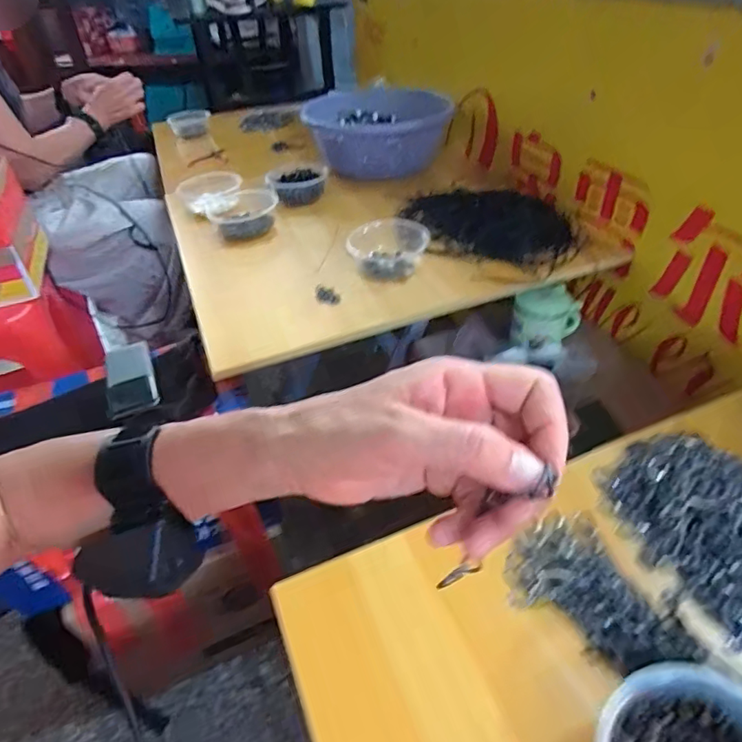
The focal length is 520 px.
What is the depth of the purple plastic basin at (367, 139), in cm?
102.3
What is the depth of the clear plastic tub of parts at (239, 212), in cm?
87.9
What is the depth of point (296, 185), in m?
0.917
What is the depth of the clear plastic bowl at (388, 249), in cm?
74.1
